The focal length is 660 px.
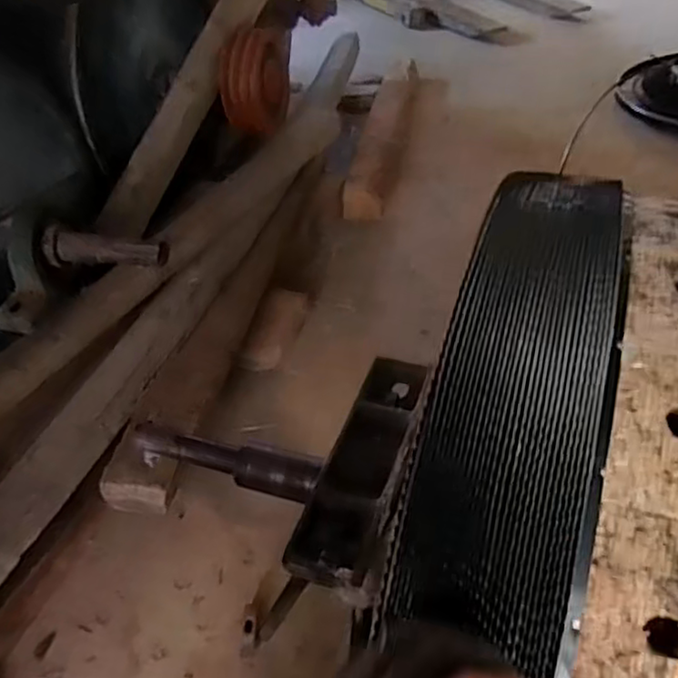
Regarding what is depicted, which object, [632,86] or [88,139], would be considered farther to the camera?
[632,86]

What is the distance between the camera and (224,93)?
1.43 meters

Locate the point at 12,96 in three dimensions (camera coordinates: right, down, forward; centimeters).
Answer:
(-58.2, -43.2, 118.4)

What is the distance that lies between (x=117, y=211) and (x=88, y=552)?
2.190 ft

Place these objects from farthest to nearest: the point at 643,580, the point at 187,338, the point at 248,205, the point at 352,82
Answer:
the point at 352,82
the point at 248,205
the point at 187,338
the point at 643,580

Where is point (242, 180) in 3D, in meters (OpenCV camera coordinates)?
(-0.210, -0.344, 1.445)

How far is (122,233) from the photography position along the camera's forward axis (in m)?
1.33

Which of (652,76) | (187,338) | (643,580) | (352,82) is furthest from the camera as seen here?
(352,82)

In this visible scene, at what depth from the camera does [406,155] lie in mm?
1942

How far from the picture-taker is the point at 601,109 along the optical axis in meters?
2.04

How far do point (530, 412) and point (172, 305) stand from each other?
38.81 inches

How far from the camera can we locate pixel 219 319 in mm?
1285

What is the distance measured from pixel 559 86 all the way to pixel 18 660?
7.031ft

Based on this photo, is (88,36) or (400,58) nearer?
(88,36)

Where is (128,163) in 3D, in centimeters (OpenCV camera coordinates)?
(-43.3, -36.1, 136.8)

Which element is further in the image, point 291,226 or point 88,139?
point 291,226

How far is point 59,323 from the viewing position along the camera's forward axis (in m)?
1.10

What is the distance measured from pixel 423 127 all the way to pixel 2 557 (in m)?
1.67

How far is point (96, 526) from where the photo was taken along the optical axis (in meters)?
1.07

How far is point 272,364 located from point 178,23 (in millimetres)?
890

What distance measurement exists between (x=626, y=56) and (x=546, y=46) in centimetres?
30.9

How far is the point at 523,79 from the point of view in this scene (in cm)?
226.4

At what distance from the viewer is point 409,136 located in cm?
205.0
